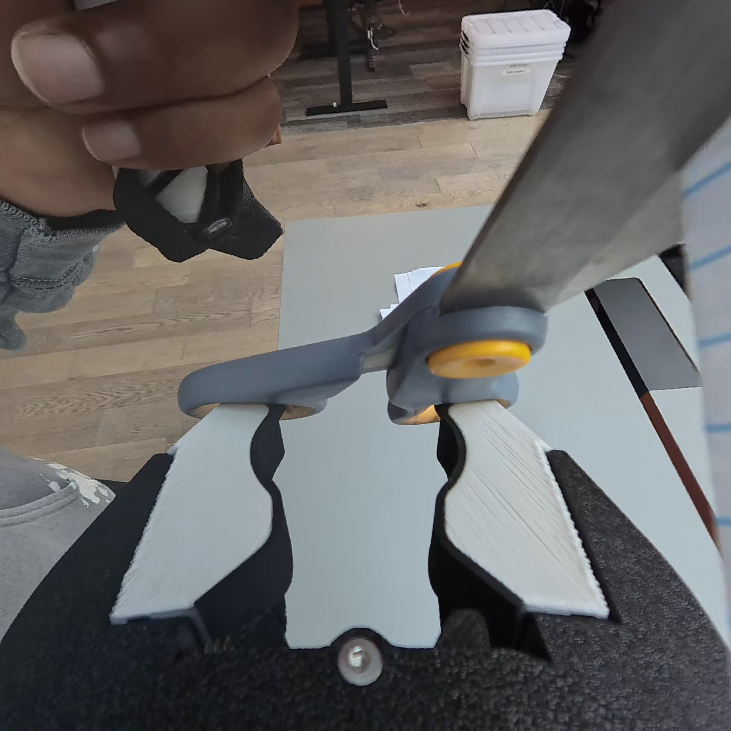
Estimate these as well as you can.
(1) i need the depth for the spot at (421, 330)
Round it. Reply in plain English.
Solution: About 8 cm.
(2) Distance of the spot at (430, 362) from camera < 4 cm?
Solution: no
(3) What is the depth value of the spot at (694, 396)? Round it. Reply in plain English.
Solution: Roughly 63 cm.
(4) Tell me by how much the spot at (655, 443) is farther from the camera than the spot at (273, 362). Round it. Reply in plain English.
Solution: It's 49 cm deeper.
